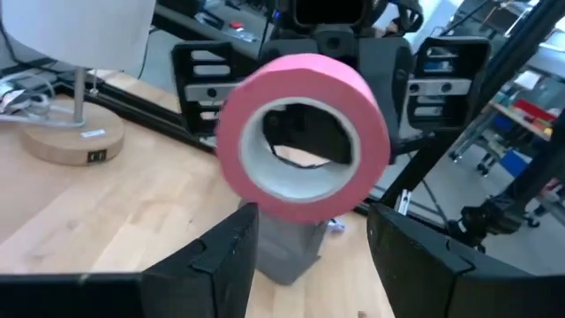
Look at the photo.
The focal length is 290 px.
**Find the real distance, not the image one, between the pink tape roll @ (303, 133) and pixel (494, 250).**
around 334.8cm

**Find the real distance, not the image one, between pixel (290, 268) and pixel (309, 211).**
around 32.4cm

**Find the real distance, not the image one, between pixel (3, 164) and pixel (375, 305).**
around 59.6cm

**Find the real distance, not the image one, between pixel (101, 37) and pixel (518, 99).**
around 481.2cm

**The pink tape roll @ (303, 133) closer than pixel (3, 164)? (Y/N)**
Y

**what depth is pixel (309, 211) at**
around 11.1cm

